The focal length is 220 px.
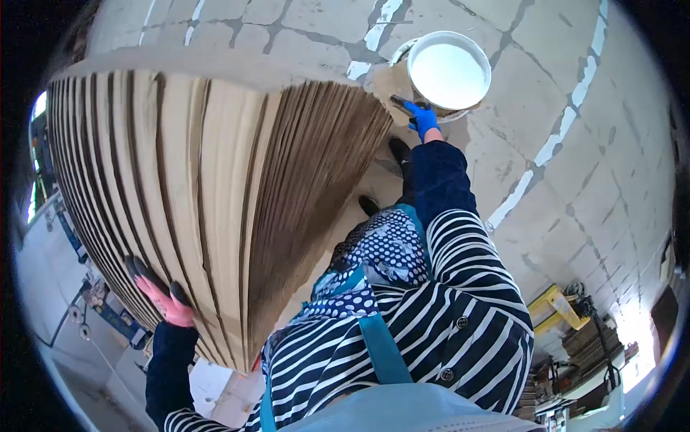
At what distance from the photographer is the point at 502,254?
4.083ft

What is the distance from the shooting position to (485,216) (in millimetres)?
1129

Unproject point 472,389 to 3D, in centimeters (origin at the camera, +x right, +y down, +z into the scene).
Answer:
(10.3, 14.3, 12.6)

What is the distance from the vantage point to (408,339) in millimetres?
192

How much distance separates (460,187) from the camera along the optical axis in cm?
35.9

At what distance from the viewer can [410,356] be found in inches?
6.78

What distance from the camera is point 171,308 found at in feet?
0.84

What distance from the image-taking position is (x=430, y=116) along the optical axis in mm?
514

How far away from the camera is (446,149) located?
397 millimetres

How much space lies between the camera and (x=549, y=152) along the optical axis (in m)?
0.78

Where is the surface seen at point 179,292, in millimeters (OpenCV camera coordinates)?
(-278, 114, 262)
